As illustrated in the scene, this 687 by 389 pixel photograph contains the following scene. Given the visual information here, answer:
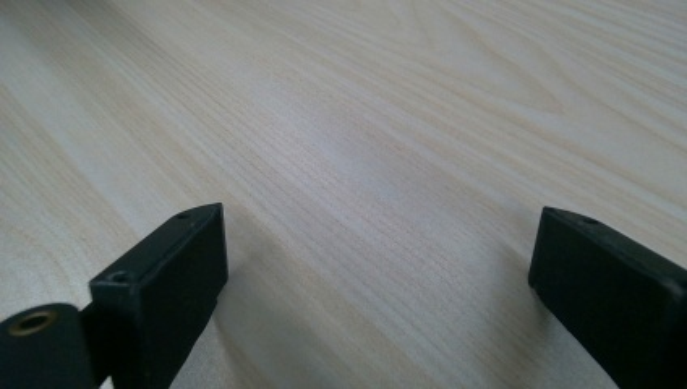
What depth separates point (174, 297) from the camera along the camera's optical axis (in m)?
0.06

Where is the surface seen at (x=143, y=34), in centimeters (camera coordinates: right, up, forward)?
(-8.5, 6.8, 15.0)

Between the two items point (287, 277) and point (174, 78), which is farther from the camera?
point (174, 78)

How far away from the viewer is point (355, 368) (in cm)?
9.1

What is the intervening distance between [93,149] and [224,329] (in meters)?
0.08

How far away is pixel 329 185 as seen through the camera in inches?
4.55

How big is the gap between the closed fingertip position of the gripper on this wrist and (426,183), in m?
0.02

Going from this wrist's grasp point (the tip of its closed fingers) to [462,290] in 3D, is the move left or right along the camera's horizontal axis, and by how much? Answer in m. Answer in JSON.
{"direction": "right", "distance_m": 0.025}

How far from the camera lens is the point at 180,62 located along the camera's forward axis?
142 millimetres

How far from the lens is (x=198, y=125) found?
12.7cm

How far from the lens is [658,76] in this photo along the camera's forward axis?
13.5 cm

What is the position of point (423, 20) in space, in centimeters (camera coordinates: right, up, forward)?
(3.5, 7.5, 15.2)

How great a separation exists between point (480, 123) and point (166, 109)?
4.56 inches

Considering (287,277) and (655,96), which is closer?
(287,277)

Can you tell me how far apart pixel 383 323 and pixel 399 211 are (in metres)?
0.03

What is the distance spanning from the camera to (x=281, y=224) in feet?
0.36

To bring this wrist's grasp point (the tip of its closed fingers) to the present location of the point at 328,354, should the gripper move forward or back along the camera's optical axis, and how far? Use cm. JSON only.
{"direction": "back", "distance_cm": 2.0}

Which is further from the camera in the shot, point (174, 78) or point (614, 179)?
point (174, 78)

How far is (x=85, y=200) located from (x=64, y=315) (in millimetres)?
79

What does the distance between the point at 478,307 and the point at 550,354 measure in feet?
0.07

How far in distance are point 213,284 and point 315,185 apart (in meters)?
0.05

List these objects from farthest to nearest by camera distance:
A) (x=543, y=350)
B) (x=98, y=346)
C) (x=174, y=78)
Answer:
(x=174, y=78), (x=543, y=350), (x=98, y=346)

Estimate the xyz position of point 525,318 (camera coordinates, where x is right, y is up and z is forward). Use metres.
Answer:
(0.050, -0.034, 0.096)

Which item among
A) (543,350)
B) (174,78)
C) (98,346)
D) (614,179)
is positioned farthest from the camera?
(174,78)

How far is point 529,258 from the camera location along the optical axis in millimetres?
104

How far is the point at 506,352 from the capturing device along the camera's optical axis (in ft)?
0.30

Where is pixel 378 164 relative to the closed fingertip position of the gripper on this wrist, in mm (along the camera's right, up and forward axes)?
(3, 17, 7)
